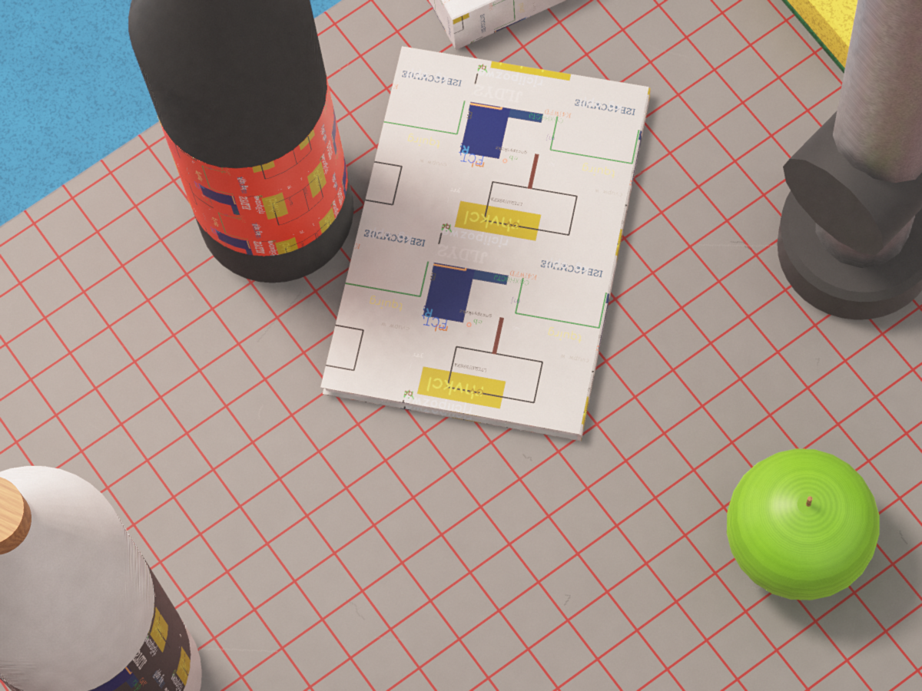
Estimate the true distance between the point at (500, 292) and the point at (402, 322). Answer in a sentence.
Measured point to point, the point at (500, 292) and the point at (402, 322) are 6 cm apart.
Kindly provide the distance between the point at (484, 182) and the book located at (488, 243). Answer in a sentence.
The 3D distance between the point at (484, 182) and the book located at (488, 243) comes to 4 cm.
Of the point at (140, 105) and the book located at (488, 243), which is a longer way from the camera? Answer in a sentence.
Of the two, the point at (140, 105) and the book located at (488, 243), the farther is the point at (140, 105).
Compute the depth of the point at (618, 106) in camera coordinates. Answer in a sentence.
The point at (618, 106) has a depth from the camera of 142 cm.
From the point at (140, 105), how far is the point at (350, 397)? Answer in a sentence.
The Euclidean distance from the point at (140, 105) to the point at (350, 397) measures 85 cm.
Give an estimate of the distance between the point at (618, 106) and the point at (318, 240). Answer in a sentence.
The 3D distance between the point at (618, 106) and the point at (318, 240) comes to 19 cm.
